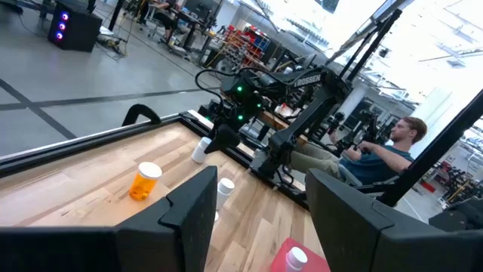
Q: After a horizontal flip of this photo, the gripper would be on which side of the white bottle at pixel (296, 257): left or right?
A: right
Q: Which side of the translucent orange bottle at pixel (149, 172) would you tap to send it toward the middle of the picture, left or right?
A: left
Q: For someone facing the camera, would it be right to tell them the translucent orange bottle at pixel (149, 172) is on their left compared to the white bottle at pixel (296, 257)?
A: no
